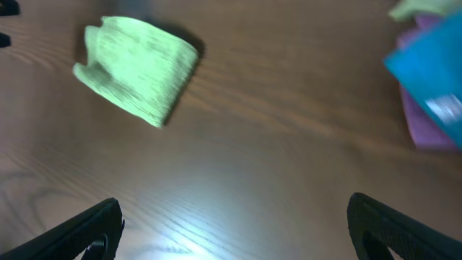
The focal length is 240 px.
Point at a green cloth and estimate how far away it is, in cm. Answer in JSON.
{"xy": [137, 71], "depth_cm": 33.2}
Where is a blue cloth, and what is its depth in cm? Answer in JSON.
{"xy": [424, 65], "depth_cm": 22.6}
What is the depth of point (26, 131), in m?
0.41
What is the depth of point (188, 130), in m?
0.32
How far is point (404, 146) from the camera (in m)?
0.25
